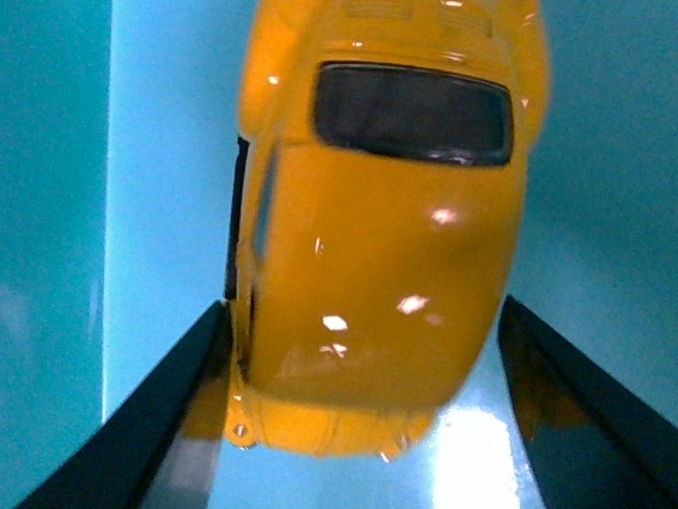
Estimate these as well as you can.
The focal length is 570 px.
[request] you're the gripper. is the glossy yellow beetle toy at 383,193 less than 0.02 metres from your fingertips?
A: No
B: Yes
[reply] A
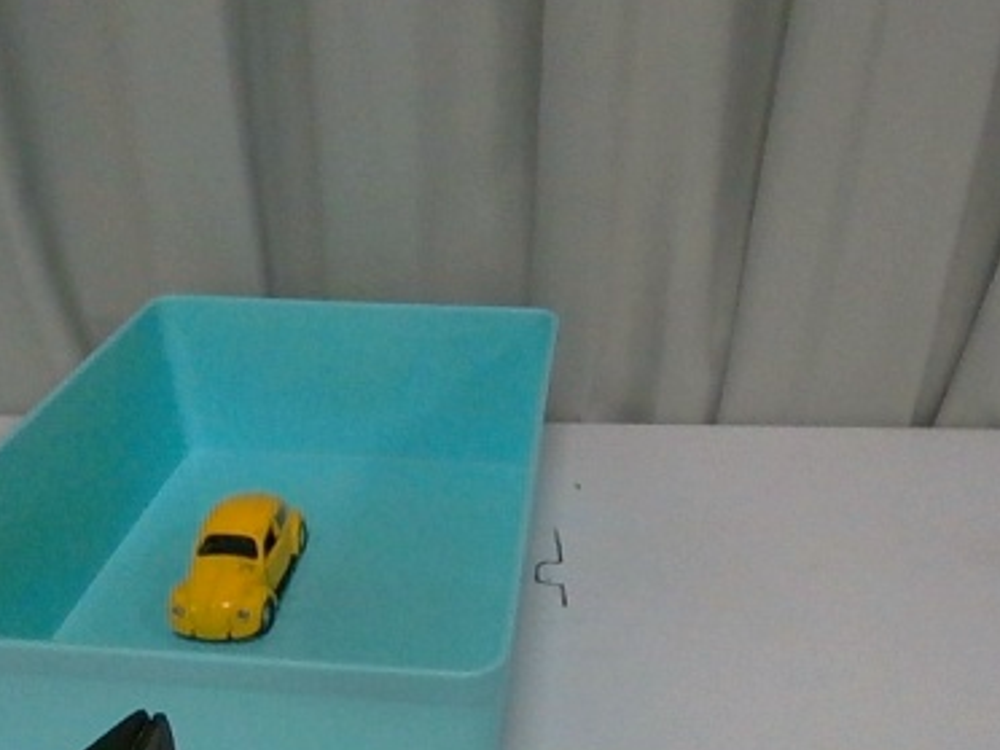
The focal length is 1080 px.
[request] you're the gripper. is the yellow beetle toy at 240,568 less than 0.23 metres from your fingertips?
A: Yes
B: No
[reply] B
